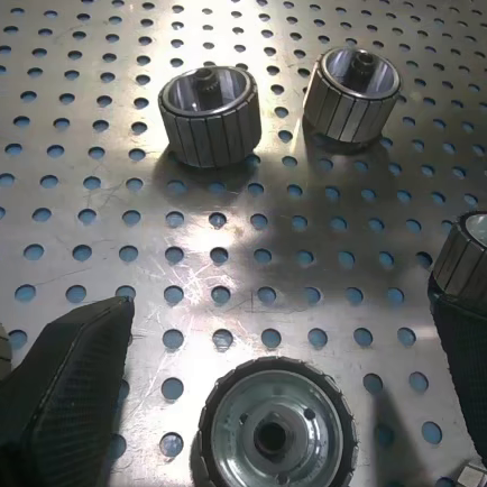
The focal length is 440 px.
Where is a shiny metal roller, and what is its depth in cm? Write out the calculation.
Pixel: (354, 89)
Edges: (337, 140), (366, 50)
Size in pixels = √((366 - 337)² + (140 - 50)²) = 95 px
Actual size ≈ 3.7 cm
Depth = focal length · actual size / size in pixels = 440 · 3.7 / 95 = 17.1 cm
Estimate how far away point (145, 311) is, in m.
0.133
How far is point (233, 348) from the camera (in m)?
0.130
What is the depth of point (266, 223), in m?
0.157
